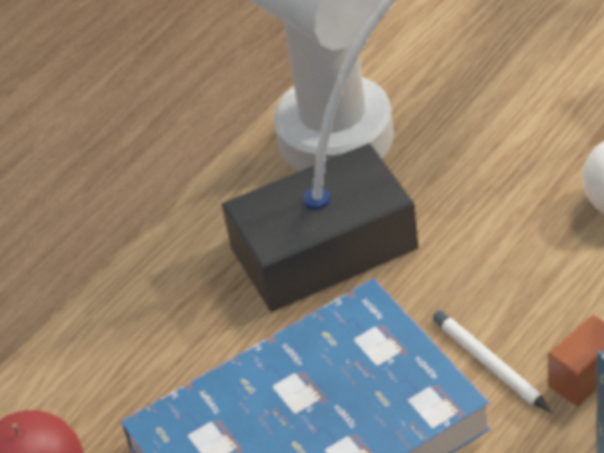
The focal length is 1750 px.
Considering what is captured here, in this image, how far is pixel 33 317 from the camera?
219.1 cm

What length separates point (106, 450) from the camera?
1245mm

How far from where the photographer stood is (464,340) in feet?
4.138

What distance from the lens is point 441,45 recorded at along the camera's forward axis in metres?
1.494

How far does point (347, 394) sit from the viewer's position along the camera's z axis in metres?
1.212

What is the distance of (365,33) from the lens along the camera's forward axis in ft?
3.956

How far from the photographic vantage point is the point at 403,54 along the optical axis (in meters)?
1.492

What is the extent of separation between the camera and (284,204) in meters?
1.311
